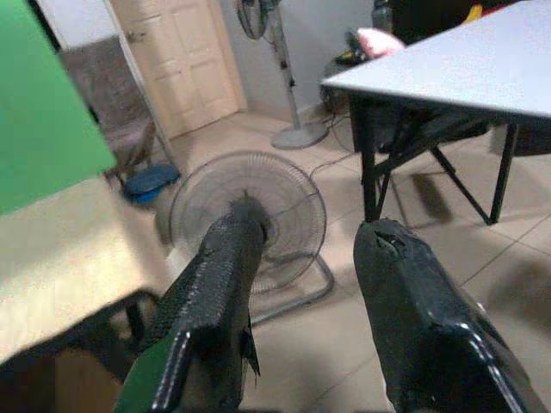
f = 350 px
Question: What distance is the round floor fan at (291, 212) from the camera at? (Unit: centimeters)
Answer: 99.7

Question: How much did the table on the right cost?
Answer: The photo can't show that.

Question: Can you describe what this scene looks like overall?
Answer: This is an indoor room with a pale tiled floor, seen between two black gripper fingers. A round fan sits low on the floor ahead, with a pedestal fan and a panelled door further back. There is a light-topped table with dark legs on the right and a bright green surface on the left.

Question: How far is the round floor fan at (291, 212) away from the surface at (269, 172)? (Unit: centimeters)
Answer: 13.1

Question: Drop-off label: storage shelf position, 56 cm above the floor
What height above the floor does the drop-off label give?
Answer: The label gives a height of 56 cm above the floor.

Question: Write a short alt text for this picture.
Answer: Black gripper fingers reach into a tiled room with fans, a table and a closed door.

Question: what is distance of the surface at (479, 217) to the camera
(Unit: centimeters)
Answer: 118.9

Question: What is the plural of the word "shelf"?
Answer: Shelves

